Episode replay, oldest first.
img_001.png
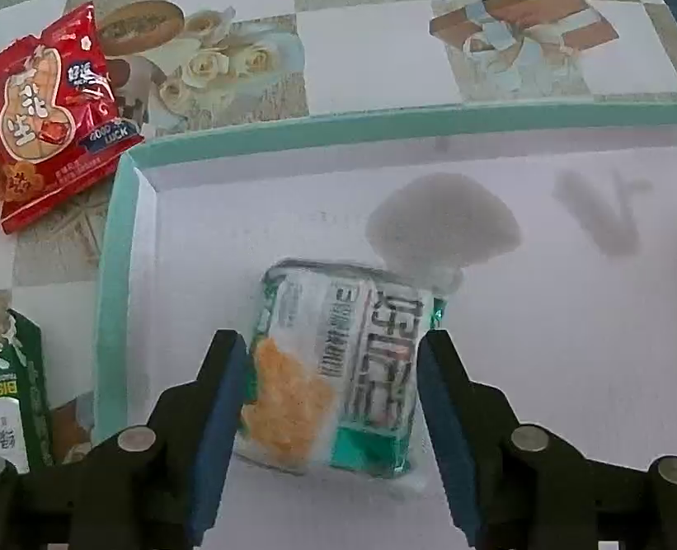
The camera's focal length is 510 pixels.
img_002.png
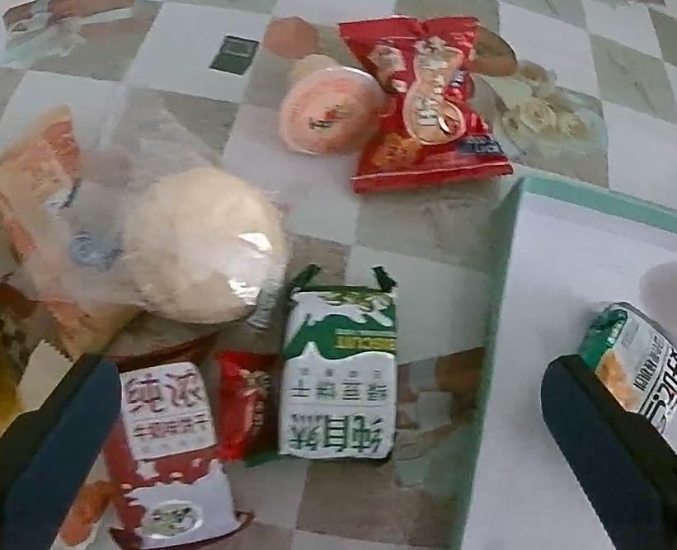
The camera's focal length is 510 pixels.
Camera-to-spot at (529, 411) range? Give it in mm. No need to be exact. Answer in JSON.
{"estimate_mm": 203}
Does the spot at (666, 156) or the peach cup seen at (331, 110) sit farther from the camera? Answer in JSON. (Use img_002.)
{"estimate": "spot at (666, 156)"}
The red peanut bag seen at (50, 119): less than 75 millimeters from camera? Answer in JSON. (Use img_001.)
{"estimate": false}
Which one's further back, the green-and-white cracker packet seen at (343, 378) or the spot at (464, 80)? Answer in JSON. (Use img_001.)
{"estimate": "spot at (464, 80)"}
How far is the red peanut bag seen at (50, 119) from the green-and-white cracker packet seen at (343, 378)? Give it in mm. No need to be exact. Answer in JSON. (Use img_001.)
{"estimate_mm": 150}
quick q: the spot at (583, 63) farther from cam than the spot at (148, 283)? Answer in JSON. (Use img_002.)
{"estimate": true}
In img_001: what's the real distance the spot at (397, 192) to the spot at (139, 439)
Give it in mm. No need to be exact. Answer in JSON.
{"estimate_mm": 137}
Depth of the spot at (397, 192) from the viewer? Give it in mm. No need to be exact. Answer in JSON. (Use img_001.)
{"estimate_mm": 188}
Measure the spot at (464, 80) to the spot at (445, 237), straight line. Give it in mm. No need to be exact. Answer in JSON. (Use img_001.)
{"estimate_mm": 77}
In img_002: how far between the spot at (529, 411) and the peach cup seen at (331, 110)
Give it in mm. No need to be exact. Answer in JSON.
{"estimate_mm": 156}
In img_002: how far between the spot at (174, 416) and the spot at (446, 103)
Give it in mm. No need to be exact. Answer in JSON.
{"estimate_mm": 173}
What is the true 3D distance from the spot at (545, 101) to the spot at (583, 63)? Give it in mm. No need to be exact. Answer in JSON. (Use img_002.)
{"estimate_mm": 51}
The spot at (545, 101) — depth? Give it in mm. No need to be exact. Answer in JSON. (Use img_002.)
{"estimate_mm": 256}
